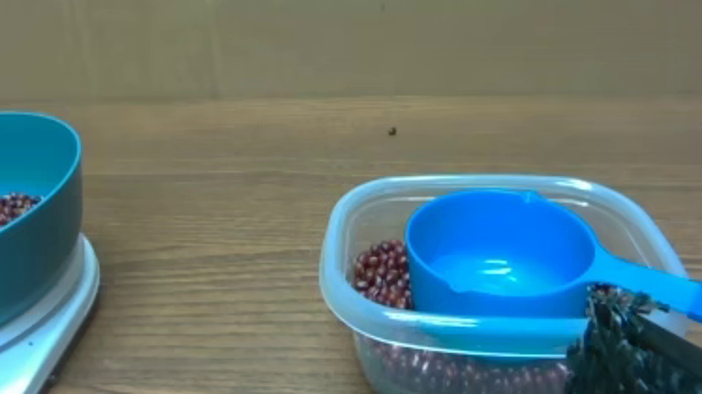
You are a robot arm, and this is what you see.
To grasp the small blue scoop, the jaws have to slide right.
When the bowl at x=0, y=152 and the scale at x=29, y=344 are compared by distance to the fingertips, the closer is the scale.
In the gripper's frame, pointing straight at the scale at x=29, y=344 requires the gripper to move down.
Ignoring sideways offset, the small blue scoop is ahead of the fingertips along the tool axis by 187 mm.
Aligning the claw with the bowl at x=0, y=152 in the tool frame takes 191 mm to the left and 119 mm down.
